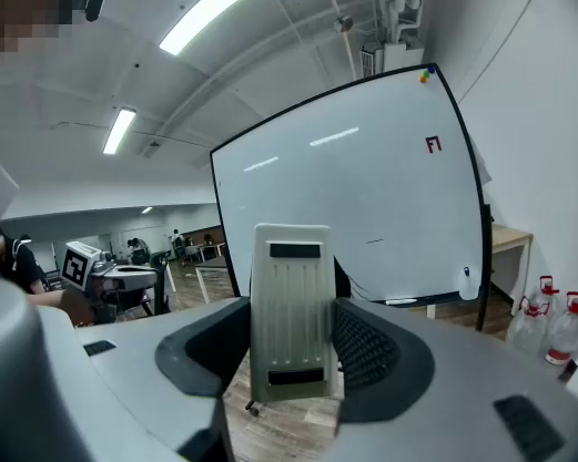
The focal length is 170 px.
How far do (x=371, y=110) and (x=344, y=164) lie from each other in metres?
0.243

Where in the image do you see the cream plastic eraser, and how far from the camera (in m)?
(292, 317), 0.096 m

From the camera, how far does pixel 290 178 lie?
0.704 meters

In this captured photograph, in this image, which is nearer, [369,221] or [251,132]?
[369,221]

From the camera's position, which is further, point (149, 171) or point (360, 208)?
point (149, 171)

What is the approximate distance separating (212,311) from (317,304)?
6.0cm

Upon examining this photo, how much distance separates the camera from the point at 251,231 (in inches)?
33.23

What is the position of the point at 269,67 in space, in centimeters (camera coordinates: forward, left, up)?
(194.5, 32.1, 257.8)

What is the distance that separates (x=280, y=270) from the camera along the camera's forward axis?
0.314ft

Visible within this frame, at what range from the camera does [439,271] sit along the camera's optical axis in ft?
1.616

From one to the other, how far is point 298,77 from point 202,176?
3.825 meters

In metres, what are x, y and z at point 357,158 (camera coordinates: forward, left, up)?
(0.570, -0.260, 0.270)

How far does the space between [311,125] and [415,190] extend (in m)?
0.481

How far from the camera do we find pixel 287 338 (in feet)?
0.308

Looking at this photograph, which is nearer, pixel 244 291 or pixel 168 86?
pixel 244 291

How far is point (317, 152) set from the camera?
63.1cm

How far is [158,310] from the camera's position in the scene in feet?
4.132

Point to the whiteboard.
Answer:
(343, 218)

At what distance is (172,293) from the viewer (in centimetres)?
333.9
